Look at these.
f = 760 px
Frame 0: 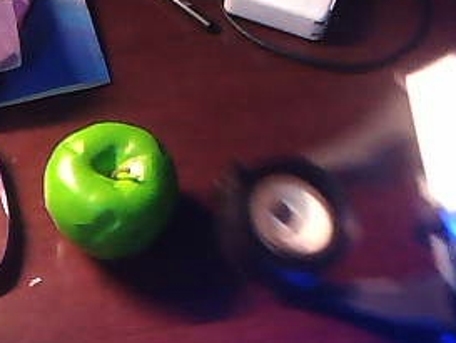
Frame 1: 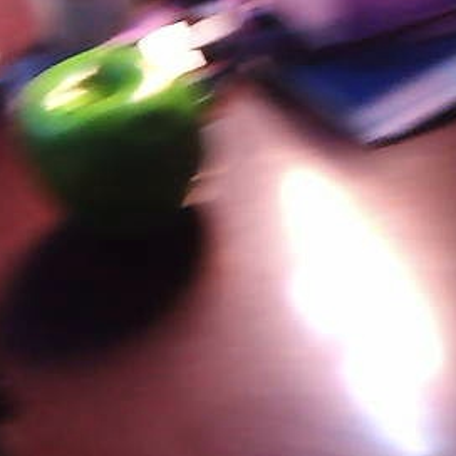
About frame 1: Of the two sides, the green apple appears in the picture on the left.
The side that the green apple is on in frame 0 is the left.
